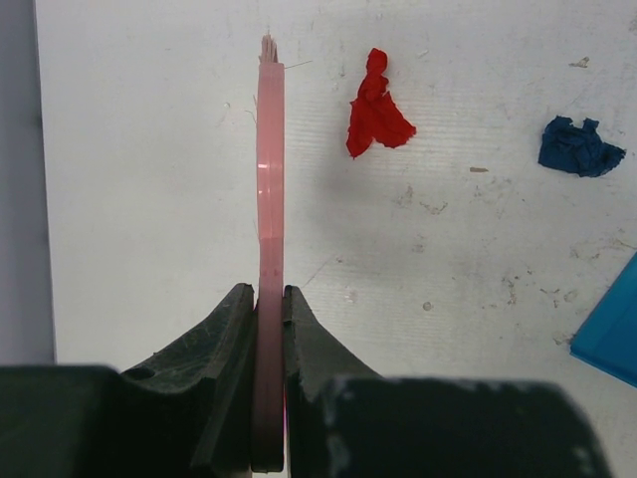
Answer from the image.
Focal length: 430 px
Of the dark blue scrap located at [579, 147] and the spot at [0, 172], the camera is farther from the spot at [0, 172].
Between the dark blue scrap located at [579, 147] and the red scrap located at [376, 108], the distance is 14 centimetres.
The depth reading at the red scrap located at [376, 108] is 32 centimetres.
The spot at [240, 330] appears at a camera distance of 10 centimetres.
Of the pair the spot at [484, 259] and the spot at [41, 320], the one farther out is the spot at [41, 320].
